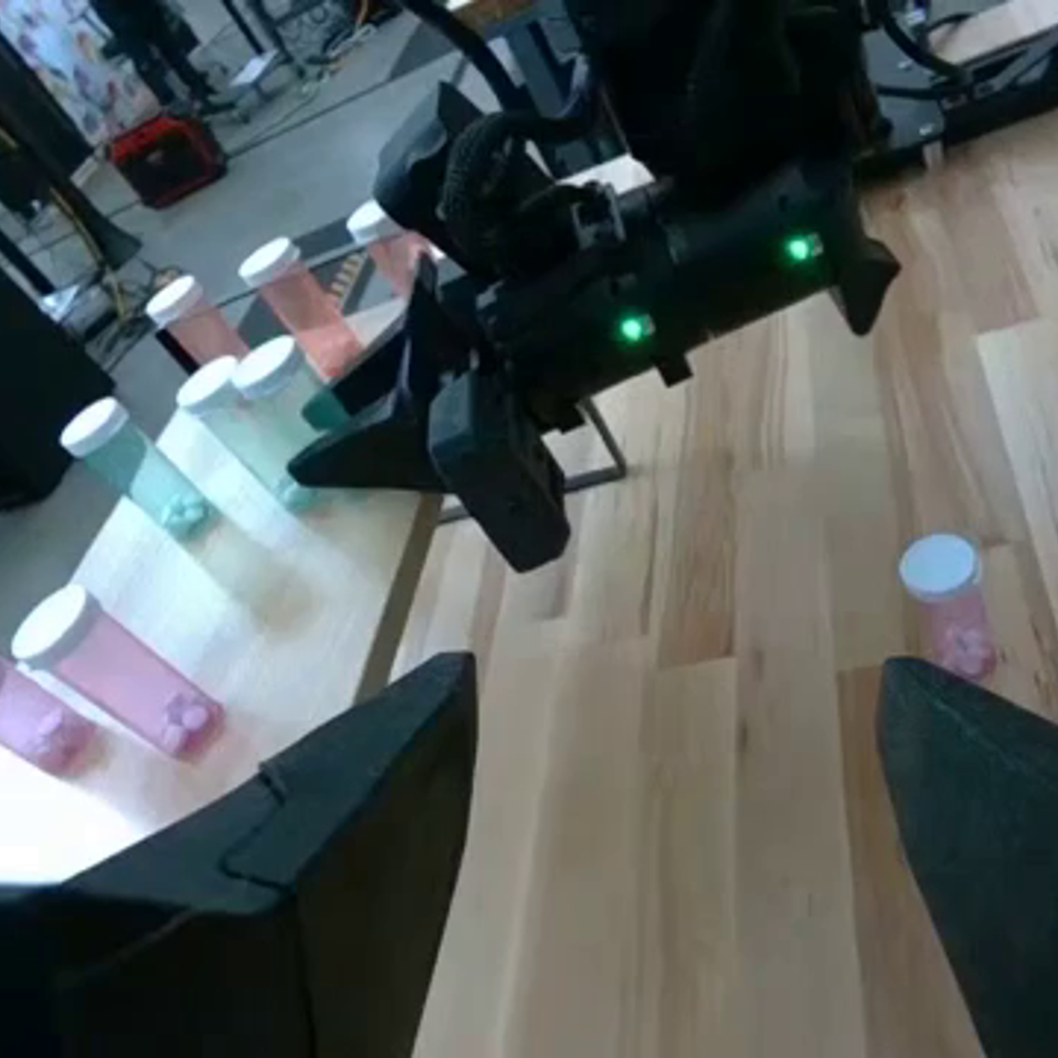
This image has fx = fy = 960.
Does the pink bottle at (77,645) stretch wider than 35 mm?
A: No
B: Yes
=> A: No
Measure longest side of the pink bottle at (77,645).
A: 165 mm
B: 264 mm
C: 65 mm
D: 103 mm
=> C: 65 mm
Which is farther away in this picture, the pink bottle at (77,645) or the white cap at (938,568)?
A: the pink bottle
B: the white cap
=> B: the white cap
